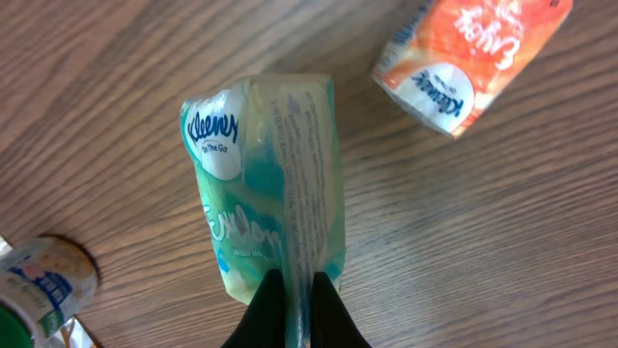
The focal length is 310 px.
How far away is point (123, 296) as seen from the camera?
0.26 m

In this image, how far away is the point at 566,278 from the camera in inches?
8.19

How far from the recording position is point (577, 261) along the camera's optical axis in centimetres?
20.2

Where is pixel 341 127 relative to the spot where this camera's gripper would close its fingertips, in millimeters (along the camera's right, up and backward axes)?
(21, 62, -92)

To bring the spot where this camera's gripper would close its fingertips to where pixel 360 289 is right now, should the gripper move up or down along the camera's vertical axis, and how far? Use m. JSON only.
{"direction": "down", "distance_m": 0.051}

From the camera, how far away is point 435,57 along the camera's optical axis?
0.14m

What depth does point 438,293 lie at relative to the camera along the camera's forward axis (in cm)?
22.5

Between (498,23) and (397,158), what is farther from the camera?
(397,158)

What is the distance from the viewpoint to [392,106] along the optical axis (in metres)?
0.18

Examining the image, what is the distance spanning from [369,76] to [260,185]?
0.380ft

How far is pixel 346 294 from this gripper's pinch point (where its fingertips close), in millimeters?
154

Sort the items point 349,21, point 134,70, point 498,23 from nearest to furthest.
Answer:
point 498,23
point 349,21
point 134,70

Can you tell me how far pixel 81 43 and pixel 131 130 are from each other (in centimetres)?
5.7

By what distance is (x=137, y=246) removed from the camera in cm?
24.1

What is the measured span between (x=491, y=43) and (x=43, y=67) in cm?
25.2

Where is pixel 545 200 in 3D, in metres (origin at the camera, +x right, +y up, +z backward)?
(0.146, -0.017, -0.190)

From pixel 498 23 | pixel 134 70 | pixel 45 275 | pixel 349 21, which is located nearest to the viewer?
pixel 498 23

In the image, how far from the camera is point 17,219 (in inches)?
9.62

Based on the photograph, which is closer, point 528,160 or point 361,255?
point 528,160

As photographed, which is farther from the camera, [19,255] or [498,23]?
[19,255]

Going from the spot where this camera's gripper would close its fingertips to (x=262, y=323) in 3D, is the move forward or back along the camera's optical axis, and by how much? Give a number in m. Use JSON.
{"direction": "back", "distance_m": 0.031}

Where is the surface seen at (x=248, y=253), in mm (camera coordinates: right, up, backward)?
(-18, -25, -97)

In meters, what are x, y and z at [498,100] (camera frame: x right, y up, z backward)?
(0.106, 0.040, -0.171)

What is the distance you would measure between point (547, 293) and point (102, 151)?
32.0cm

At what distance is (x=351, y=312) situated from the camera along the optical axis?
0.24 metres

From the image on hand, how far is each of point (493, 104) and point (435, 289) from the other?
13.2cm

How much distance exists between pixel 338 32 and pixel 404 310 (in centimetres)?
19.9
